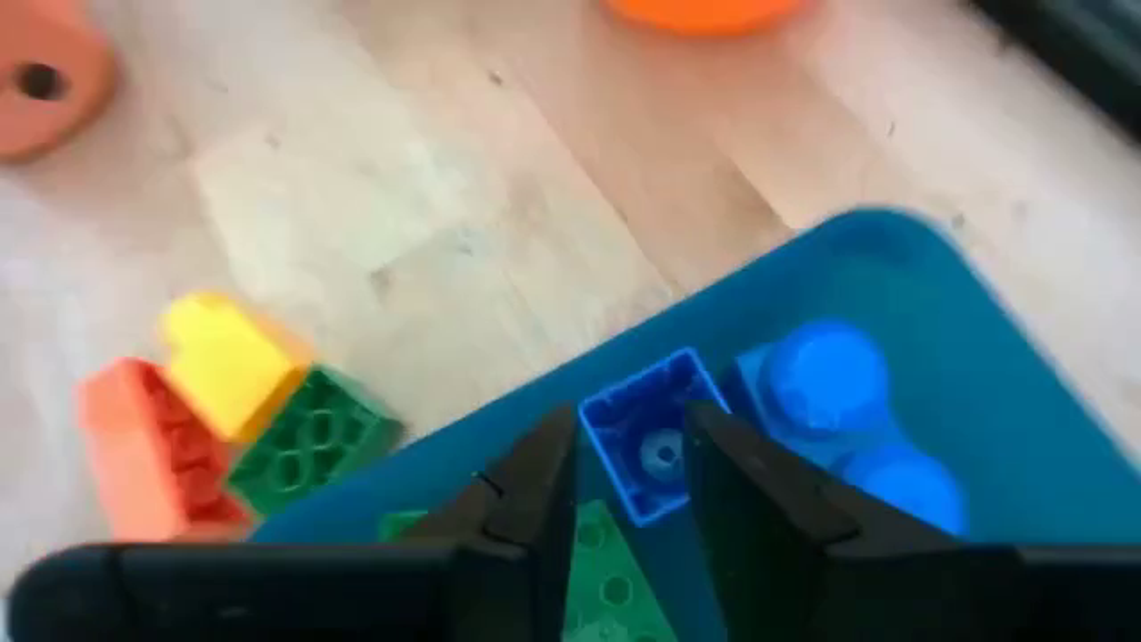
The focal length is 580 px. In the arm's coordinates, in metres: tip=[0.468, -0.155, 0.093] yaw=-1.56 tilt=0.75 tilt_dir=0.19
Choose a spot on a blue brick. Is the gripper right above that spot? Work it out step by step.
Blue brick: at (632, 416)
Going straight down, the gripper lands at: (639, 449)
Gap right in the image ≈ -0.002 m
Gap up in the image ≈ 0.009 m
Image right, in the arm's axes = (cos(yaw), sin(yaw)) = (cos(-1.56), sin(-1.56)) = (0.011, -1.000)
Image up, in the arm's axes = (-sin(yaw), cos(yaw)) = (1.000, 0.011)
Move = gap right × image right + gap up × image up = -0.002 × (0.011, -1.000) + 0.009 × (1.000, 0.011) = (0.009, 0.002) m
Target = tip + move = (0.468, -0.155) + (0.009, 0.002) = (0.477, -0.153) m
Distance to move = √(0.009² + 0.002²) = 0.009 m
Lined up (within 0.02 m)? 0.009 < 0.02, so yes
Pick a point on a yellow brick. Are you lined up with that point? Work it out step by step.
Yellow brick: at (239, 362)
Going straight down, the gripper lands at: (639, 449)
Gap right in the image ≈ -0.128 m
Gap up in the image ≈ 0.033 m
Image right, in the arm's axes = (cos(yaw), sin(yaw)) = (cos(-1.56), sin(-1.56)) = (0.011, -1.000)
Image up, in the arm's axes = (-sin(yaw), cos(yaw)) = (1.000, 0.011)
Move = gap right × image right + gap up × image up = -0.128 × (0.011, -1.000) + 0.033 × (1.000, 0.011) = (0.032, 0.128) m
Target = tip + move = (0.468, -0.155) + (0.032, 0.128) = (0.500, -0.027) m
Distance to move = √(0.032² + 0.128²) = 0.132 m
Lined up (within 0.02 m)? 0.132 ≥ 0.02, so no
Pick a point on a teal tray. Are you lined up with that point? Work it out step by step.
Teal tray: at (869, 270)
Going straight down, the gripper lands at: (639, 449)
Gap right in the image ≈ 0.060 m
Gap up in the image ≈ 0.044 m
Image right, in the arm's axes = (cos(yaw), sin(yaw)) = (cos(-1.56), sin(-1.56)) = (0.011, -1.000)
Image up, in the arm's axes = (-sin(yaw), cos(yaw)) = (1.000, 0.011)
Move = gap right × image right + gap up × image up = 0.060 × (0.011, -1.000) + 0.044 × (1.000, 0.011) = (0.045, -0.060) m
Target = tip + move = (0.468, -0.155) + (0.045, -0.060) = (0.513, -0.215) m
Distance to move = √(0.045² + (-0.060)²) = 0.075 m
Lined up (within 0.02 m)? 0.075 ≥ 0.02, so no
